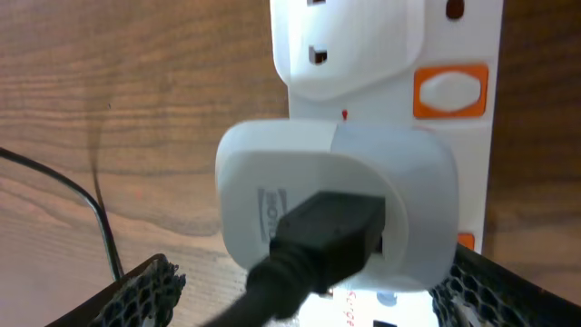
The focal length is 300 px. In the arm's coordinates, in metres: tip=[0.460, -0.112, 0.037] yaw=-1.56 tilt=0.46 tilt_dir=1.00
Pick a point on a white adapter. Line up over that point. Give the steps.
White adapter: at (349, 171)
Going straight down, the gripper lands at: (328, 218)
Offset right in the picture: about 0.021 m
Offset up in the picture: about 0.037 m
Picture right, in the arm's axes = (cos(yaw), sin(yaw)) = (cos(-1.56), sin(-1.56)) = (0.011, -1.000)
Picture up, in the arm's axes = (-sin(yaw), cos(yaw)) = (1.000, 0.011)
Move = offset right * picture right + offset up * picture up = 0.021 * (0.011, -1.000) + 0.037 * (1.000, 0.011) = (0.037, -0.021) m
Goal = tip + move = (0.460, -0.112) + (0.037, -0.021) = (0.497, -0.133) m
Length of the move = sqrt(0.037^2 + (-0.021)^2) = 0.043 m
Lined up to begin with (within 0.02 m)? 0.043 >= 0.02, so no
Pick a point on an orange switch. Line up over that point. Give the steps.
Orange switch: at (451, 91)
Going straight down, the gripper lands at: (328, 218)
Offset right in the picture: about 0.045 m
Offset up in the picture: about 0.057 m
Picture right, in the arm's axes = (cos(yaw), sin(yaw)) = (cos(-1.56), sin(-1.56)) = (0.011, -1.000)
Picture up, in the arm's axes = (-sin(yaw), cos(yaw)) = (1.000, 0.011)
Move = offset right * picture right + offset up * picture up = 0.045 * (0.011, -1.000) + 0.057 * (1.000, 0.011) = (0.057, -0.044) m
Goal = tip + move = (0.460, -0.112) + (0.057, -0.044) = (0.517, -0.156) m
Length of the move = sqrt(0.057^2 + (-0.044)^2) = 0.072 m
Lined up to begin with (within 0.02 m)? 0.072 >= 0.02, so no
